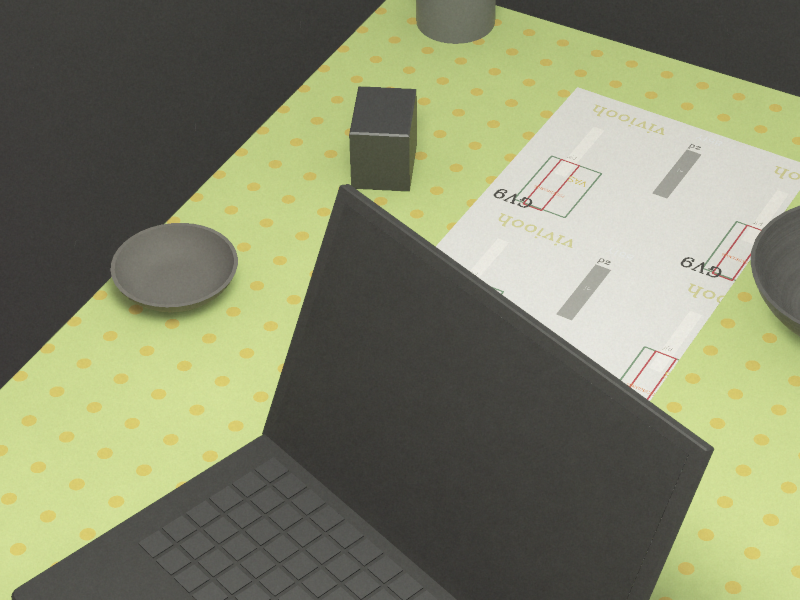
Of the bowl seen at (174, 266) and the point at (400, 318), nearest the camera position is the point at (400, 318).
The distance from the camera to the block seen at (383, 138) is 151 cm.
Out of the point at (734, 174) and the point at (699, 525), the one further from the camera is the point at (734, 174).
